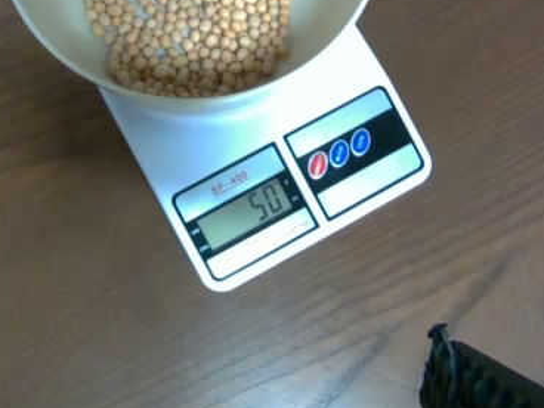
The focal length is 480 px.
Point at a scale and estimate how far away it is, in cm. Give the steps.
Location: (266, 173)
Endpoints: (157, 195), (385, 73)
Size in pixels = √((385 - 157)² + (195 - 73)²) = 259 px
True size ≈ 15.1 cm
Depth = focal length × true size / size in pixels = 480 × 15.1 / 259 = 28.0 cm
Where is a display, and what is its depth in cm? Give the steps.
Location: (263, 204)
Endpoints: (204, 236), (284, 194)
Size in pixels = √((284 - 204)² + (236 - 194)²) = 90 px
True size ≈ 5.1 cm
Depth = focal length × true size / size in pixels = 480 × 5.1 / 90 = 27.2 cm
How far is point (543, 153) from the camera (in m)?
0.294
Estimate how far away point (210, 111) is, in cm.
21.9
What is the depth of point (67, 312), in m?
0.280
